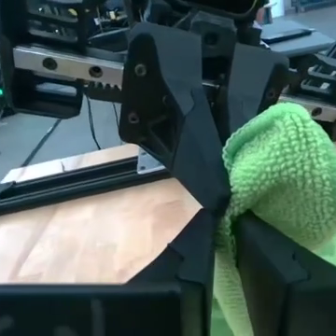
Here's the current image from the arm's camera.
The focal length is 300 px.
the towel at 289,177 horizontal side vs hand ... Right
